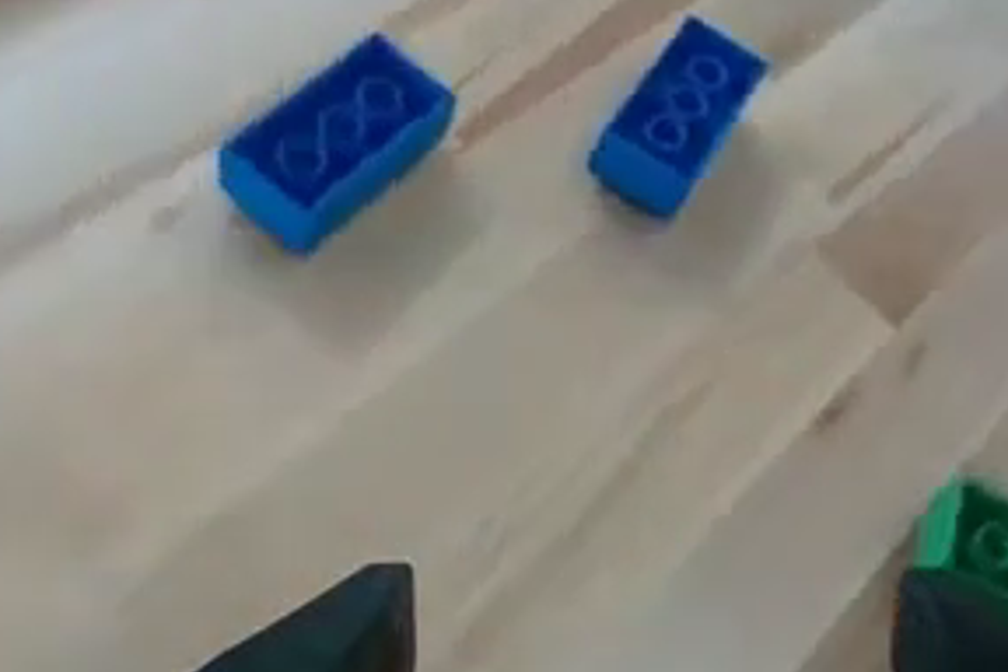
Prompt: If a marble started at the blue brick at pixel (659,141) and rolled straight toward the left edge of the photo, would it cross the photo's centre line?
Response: yes

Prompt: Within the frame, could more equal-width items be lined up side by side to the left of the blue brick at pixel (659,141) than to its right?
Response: yes

